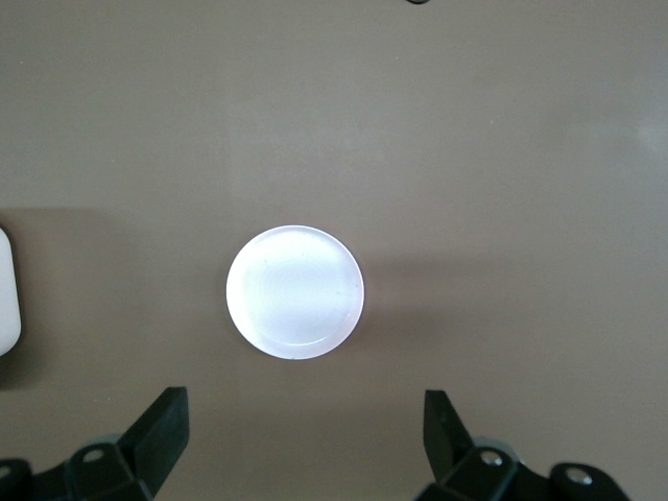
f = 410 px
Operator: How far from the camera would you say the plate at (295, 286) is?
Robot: 55.9 centimeters
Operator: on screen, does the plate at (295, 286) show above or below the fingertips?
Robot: above
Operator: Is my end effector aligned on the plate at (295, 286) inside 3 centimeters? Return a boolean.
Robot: false
